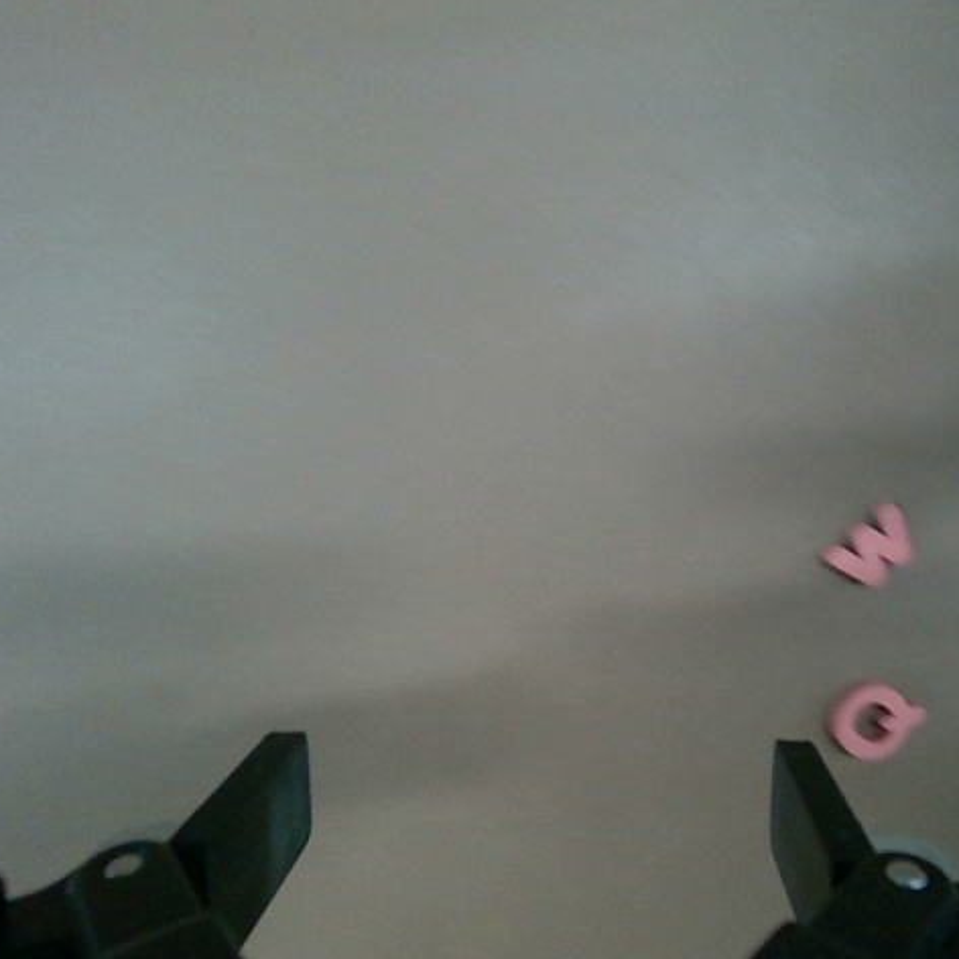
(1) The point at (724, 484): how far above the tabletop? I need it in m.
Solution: Approximately 0.000 m.
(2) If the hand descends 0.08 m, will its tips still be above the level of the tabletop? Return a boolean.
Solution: True.
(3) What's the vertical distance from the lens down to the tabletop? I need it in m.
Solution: Approximately 0.308 m.
